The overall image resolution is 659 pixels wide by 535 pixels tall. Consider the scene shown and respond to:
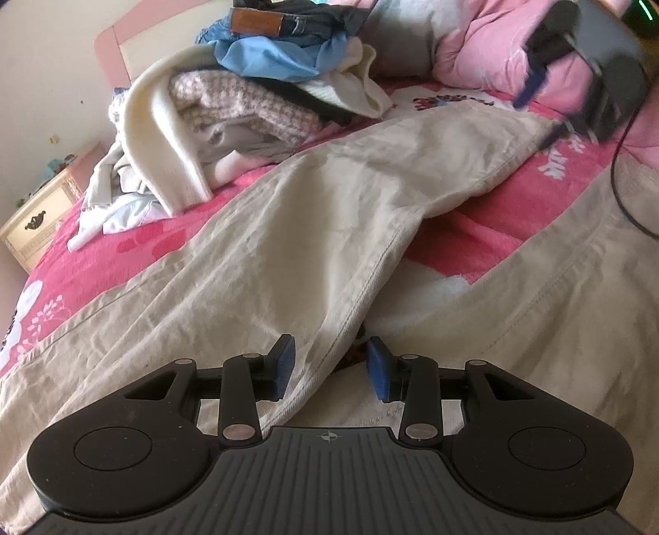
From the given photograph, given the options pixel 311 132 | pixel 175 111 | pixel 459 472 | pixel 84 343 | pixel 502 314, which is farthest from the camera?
pixel 311 132

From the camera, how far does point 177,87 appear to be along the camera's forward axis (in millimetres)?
277

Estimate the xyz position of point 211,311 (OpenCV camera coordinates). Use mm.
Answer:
(-79, 27, 191)

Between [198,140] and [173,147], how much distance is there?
3.2 centimetres

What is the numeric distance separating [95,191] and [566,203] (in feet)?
1.91

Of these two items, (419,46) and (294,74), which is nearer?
(294,74)

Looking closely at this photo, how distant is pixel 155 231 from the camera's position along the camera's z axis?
328 millimetres

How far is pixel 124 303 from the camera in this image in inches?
9.21

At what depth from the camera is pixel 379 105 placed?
0.37 metres

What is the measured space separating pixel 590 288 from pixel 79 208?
80.3 cm

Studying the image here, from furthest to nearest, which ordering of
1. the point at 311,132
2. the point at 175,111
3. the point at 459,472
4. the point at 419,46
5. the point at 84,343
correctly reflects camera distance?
the point at 419,46
the point at 311,132
the point at 175,111
the point at 84,343
the point at 459,472

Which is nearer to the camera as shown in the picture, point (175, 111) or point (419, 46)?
point (175, 111)

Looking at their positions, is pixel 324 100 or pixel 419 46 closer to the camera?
pixel 324 100

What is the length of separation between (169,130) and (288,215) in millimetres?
198

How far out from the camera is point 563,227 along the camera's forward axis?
7.12 inches

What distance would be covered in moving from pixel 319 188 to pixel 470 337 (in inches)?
7.07

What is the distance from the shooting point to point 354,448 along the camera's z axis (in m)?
0.06

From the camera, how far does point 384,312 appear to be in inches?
6.81

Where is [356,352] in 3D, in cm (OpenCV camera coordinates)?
(1.3, 4.3, 15.6)

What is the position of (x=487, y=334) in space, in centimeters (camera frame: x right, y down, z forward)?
(8.3, 3.5, 14.7)

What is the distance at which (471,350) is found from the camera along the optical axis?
0.14 m

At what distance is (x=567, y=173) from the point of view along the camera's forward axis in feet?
0.74

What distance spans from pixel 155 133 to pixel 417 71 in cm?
46.9
